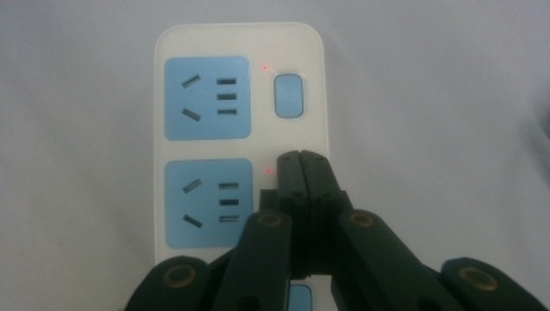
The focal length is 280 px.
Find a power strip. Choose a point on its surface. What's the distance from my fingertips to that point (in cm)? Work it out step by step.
Where the fingertips would meet: pixel (296, 171), depth ≈ 11.2 cm
Power strip: pixel (241, 95), depth ≈ 11.4 cm
Ahead = object depth - fingertip depth = 11.4 - 11.2 = 0.2 cm
Right of the fingertips ≈ -2.2 cm
Down from the fingertips ≈ -3.1 cm
Total distance = √(ahead² + right² + down²) = √(0.2² + (-2.2)² + (-3.1)²) = 3.8 cm
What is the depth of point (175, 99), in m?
0.113
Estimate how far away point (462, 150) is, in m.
0.144
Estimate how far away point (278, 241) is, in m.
0.064
